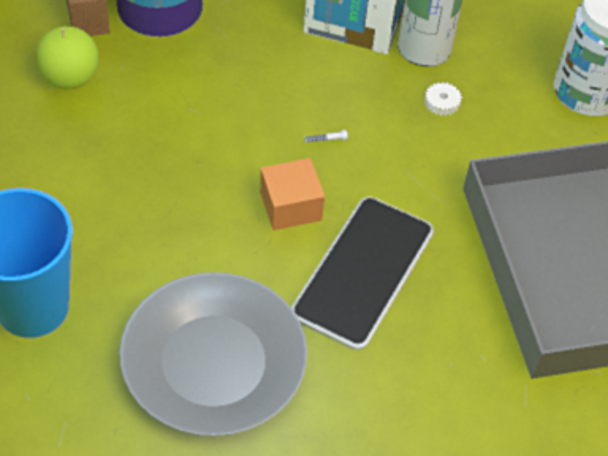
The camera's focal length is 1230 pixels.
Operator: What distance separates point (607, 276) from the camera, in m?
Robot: 1.087 metres
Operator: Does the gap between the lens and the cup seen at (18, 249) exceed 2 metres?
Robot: no
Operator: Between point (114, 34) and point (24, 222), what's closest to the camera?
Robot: point (24, 222)
